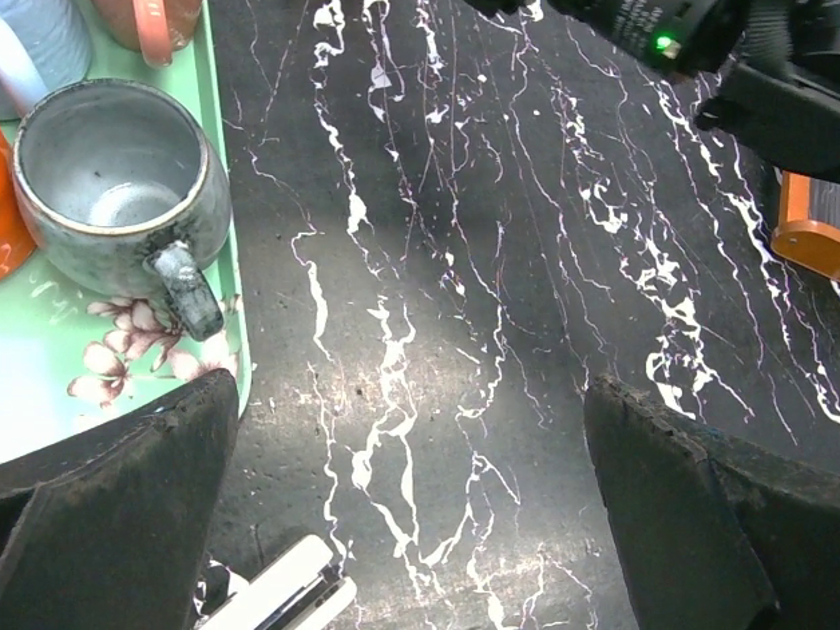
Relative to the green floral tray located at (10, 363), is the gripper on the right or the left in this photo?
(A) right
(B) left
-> A
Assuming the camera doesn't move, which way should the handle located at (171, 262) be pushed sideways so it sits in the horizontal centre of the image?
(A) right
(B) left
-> A
